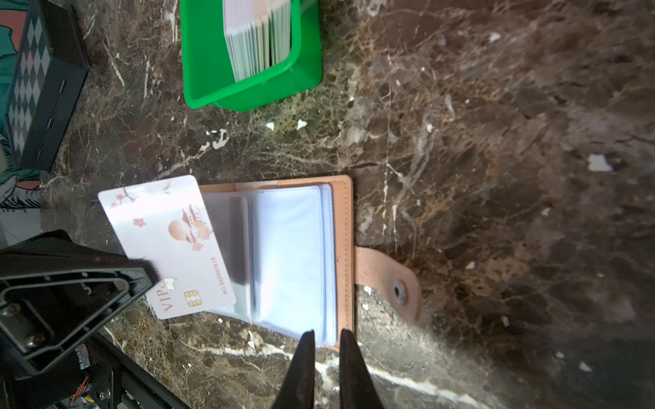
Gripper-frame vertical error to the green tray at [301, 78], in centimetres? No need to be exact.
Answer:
up: 9cm
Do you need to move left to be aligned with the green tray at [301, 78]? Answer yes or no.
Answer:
yes
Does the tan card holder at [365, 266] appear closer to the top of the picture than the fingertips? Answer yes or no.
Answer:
yes
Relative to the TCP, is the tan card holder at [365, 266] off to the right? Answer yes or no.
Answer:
yes
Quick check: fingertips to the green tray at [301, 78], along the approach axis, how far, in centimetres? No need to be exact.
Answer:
9cm
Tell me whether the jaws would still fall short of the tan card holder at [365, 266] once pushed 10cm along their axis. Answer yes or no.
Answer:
no
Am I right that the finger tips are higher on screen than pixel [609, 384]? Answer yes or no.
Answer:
yes
